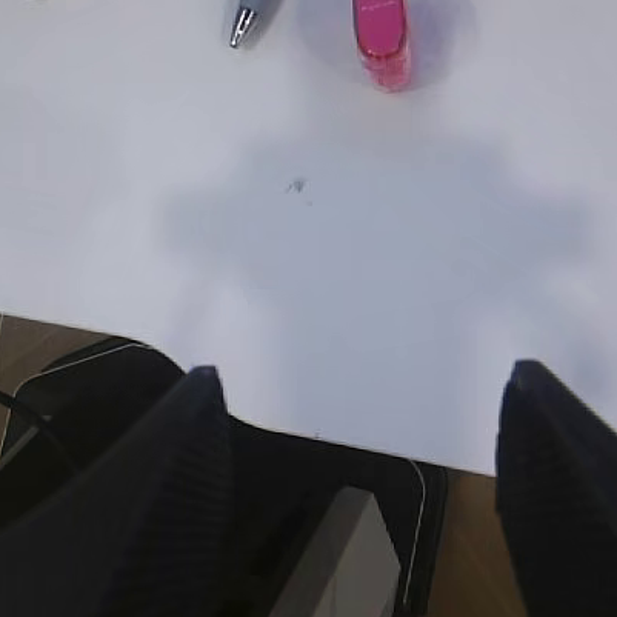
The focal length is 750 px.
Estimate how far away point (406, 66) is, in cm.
28.6
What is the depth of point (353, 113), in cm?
30.6
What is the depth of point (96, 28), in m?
0.32
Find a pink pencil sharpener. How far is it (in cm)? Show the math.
Position in the image: (380, 16)
Endpoints: (356, 36), (408, 32)
Size in the image = sqrt((408 - 356)^2 + (36 - 32)^2) = 52 px
Physical size: about 1.9 cm
Distance from the camera = focal length * physical size / size in the image = 750 * 1.9 / 52 = 27.4 cm
